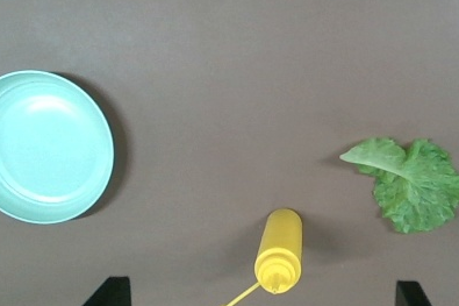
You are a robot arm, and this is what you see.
If the yellow squeeze bottle at pixel (x=279, y=253) and the green lettuce leaf swapped places, which way would the green lettuce leaf have to move across the image, right or left? Answer in JSON.
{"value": "left"}

If a divider were set up midway between the green lettuce leaf and the yellow squeeze bottle at pixel (x=279, y=253), which compartment would the green lettuce leaf end up in, from the camera's view: left or right? Answer in JSON.
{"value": "right"}

